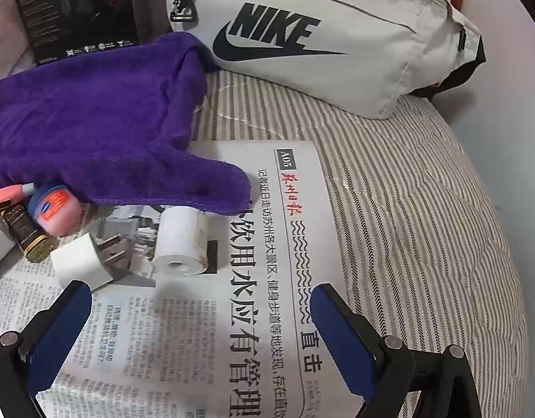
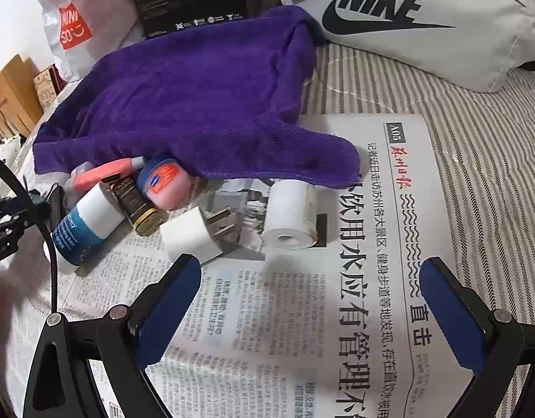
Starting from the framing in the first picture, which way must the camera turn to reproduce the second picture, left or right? left
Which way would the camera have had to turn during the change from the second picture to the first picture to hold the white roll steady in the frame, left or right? left
